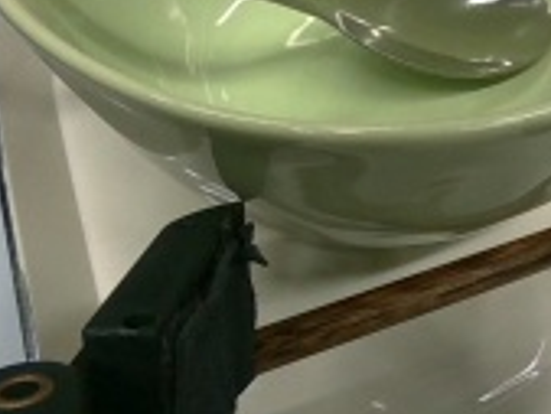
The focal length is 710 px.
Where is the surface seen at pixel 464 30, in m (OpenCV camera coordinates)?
(0.038, -0.035, 0.140)

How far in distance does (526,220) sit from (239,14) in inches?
2.99

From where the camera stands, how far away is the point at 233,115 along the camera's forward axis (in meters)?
0.076

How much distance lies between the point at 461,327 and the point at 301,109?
0.181 ft

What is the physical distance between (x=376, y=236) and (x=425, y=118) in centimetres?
4.3

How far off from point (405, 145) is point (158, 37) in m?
0.085

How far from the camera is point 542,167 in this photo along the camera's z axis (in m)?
0.085

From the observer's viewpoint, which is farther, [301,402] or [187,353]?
[301,402]

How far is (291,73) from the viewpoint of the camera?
0.502ft

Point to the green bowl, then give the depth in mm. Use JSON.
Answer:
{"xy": [379, 92], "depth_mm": 147}

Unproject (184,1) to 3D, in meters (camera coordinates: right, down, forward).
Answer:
(-0.018, -0.042, 0.151)

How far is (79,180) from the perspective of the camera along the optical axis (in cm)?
15.8

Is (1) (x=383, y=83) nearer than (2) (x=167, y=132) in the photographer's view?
No

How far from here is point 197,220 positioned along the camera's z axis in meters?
0.091

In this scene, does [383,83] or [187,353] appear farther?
[383,83]

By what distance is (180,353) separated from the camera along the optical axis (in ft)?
0.224

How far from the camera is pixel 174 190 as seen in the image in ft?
0.504

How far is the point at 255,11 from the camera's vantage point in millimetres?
160
